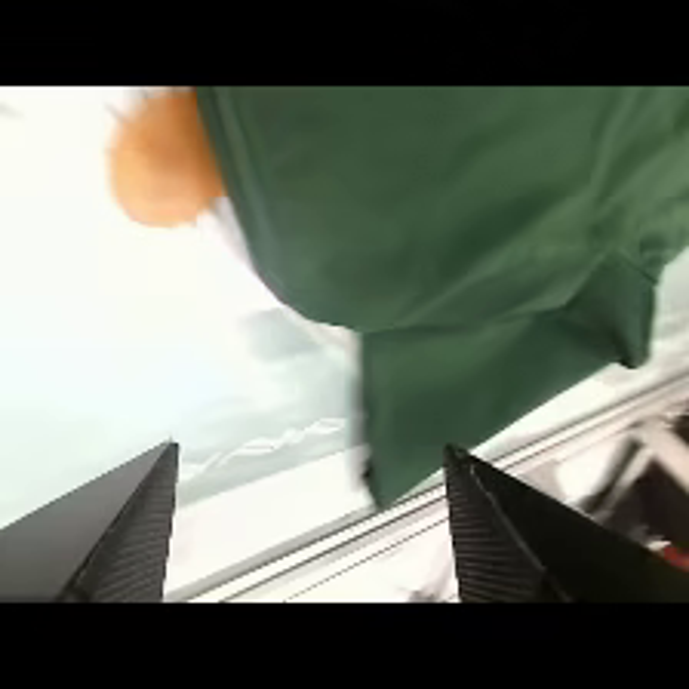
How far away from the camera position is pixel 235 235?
21.7 cm

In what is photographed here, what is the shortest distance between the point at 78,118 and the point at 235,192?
1.78 inches

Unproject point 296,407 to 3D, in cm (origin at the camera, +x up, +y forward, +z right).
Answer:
(-1.9, 28.1, -0.9)

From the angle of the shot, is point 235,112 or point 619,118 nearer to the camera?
point 235,112

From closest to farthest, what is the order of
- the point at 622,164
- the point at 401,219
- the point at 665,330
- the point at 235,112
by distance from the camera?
the point at 235,112 < the point at 401,219 < the point at 622,164 < the point at 665,330

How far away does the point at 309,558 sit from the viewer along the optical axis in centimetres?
35.7

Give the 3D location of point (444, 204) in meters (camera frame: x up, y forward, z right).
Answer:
(0.054, 0.265, 0.044)

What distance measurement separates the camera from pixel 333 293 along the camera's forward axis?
9.84 inches

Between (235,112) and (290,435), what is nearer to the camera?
(235,112)

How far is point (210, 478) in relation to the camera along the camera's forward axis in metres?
0.27

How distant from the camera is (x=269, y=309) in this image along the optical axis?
0.24 meters

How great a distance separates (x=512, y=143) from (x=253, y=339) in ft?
0.41

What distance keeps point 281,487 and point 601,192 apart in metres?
0.20

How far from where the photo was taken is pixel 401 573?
17.40 inches

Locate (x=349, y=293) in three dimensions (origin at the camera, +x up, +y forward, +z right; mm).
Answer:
(22, 254, 10)

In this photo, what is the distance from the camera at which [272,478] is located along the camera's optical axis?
0.30 meters

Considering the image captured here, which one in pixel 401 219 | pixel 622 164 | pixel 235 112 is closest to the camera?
pixel 235 112

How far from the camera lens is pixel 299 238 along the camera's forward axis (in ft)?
0.74

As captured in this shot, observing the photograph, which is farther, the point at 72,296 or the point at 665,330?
the point at 665,330

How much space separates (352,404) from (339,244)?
0.285ft

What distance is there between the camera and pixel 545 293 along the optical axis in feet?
1.15

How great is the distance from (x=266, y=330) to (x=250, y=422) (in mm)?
40

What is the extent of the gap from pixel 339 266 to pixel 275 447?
81 mm
